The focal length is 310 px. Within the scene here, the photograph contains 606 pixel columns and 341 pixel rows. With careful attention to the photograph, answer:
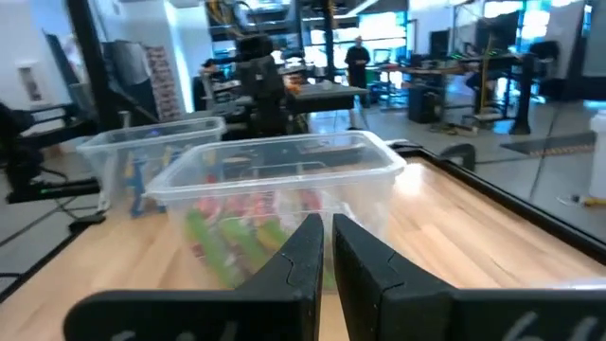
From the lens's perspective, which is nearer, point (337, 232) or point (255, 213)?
point (337, 232)

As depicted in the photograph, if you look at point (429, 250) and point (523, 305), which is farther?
point (429, 250)

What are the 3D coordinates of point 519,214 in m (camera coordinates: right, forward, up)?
(0.338, 0.469, -0.065)

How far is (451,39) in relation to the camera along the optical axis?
4.697 metres

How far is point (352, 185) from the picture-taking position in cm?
29.2

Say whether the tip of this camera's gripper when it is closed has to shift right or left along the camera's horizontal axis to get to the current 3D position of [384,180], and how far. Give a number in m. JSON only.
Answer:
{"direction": "right", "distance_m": 0.069}

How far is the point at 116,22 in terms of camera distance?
5.076 metres

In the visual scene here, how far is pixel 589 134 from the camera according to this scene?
11.775ft

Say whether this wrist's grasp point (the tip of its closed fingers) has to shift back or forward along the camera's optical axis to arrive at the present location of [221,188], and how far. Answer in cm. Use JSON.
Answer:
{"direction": "forward", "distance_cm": 18.1}

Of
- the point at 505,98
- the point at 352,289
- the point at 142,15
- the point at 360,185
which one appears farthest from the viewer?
the point at 142,15

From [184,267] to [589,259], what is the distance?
50.7 cm

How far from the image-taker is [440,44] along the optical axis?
4.772 m

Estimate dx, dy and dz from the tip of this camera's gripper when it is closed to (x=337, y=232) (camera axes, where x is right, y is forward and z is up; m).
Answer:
(0.001, -0.013, 0.000)

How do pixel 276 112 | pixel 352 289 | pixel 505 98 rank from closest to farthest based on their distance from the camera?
pixel 352 289 < pixel 276 112 < pixel 505 98

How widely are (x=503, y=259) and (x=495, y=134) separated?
4312mm

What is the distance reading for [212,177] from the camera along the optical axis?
1.479ft

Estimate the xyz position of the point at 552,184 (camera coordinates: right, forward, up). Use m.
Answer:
(2.043, 2.460, -0.097)

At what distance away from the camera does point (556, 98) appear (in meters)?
5.027

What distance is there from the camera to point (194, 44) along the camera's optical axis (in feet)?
17.176

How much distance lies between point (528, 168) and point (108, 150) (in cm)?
336.3

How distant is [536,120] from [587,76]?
4.964 ft

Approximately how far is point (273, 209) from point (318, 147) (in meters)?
0.163

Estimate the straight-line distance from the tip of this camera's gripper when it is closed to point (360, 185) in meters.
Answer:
0.189

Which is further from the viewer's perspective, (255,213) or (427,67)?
(427,67)

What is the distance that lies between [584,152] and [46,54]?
640.7 centimetres

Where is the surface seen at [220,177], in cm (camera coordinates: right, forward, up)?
(-12.2, 46.5, -0.8)

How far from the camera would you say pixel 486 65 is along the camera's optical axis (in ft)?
13.587
